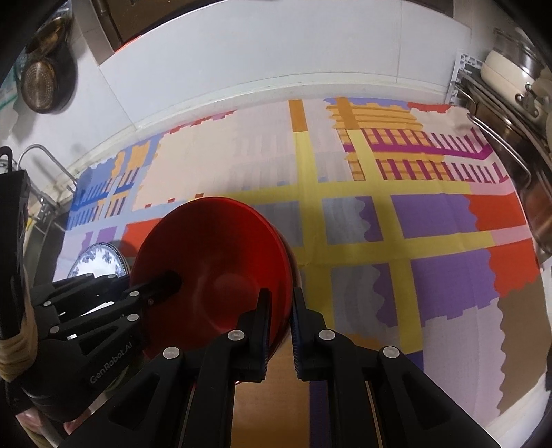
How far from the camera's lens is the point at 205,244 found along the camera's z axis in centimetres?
16.2

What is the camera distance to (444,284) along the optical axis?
0.558 ft

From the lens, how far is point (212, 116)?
1.169ft

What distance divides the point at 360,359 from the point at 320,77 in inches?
16.72

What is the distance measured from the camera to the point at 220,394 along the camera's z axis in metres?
0.049

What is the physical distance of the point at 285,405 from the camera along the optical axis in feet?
0.481

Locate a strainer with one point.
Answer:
(41, 90)

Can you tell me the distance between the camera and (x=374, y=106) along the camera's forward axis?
1.028ft

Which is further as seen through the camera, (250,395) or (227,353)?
(250,395)

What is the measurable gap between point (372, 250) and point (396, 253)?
0.091 feet

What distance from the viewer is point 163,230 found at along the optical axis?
0.469 feet

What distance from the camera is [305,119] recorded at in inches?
12.56

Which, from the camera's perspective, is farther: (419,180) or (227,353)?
(419,180)

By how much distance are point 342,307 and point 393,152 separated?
232mm

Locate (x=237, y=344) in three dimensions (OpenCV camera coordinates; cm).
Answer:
(-1.6, 4.1, 7.3)

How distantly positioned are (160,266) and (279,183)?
0.174 m

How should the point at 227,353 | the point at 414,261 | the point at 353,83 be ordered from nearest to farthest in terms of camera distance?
the point at 227,353 < the point at 414,261 < the point at 353,83

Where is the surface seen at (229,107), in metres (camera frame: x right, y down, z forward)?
(-0.096, -0.253, 0.350)
